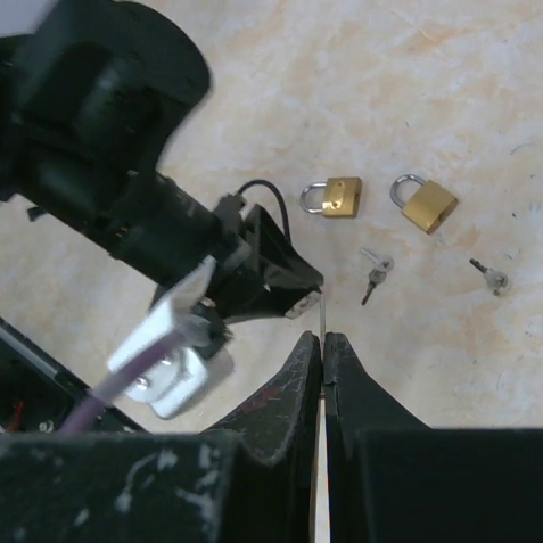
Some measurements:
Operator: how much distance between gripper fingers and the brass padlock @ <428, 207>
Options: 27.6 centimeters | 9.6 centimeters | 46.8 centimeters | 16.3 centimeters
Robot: 27.6 centimeters
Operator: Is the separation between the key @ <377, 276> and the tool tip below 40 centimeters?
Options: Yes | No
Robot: Yes
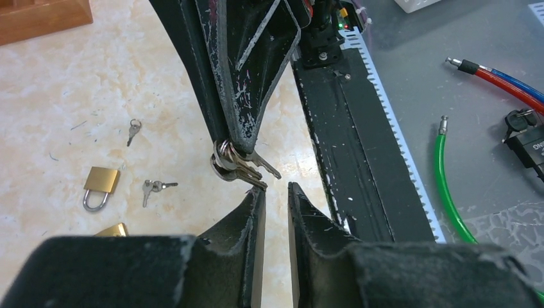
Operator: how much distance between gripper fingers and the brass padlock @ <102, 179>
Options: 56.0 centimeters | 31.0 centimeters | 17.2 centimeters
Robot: 31.0 centimeters
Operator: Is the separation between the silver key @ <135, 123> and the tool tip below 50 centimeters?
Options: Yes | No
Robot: Yes
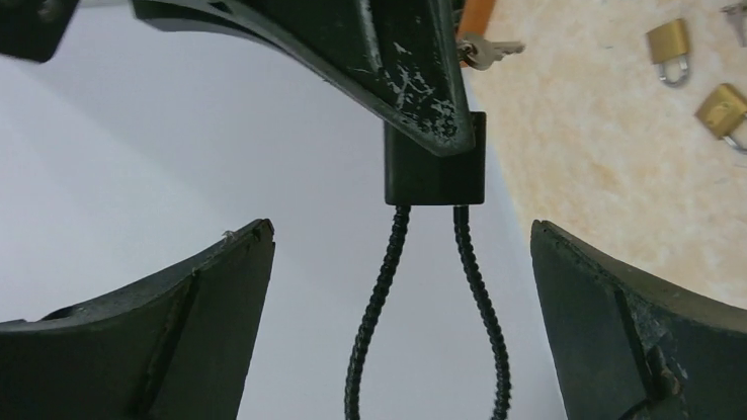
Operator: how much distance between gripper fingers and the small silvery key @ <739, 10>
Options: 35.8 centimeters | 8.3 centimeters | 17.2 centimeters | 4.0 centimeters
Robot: 35.8 centimeters
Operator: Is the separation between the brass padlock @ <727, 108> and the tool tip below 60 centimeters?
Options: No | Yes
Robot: Yes
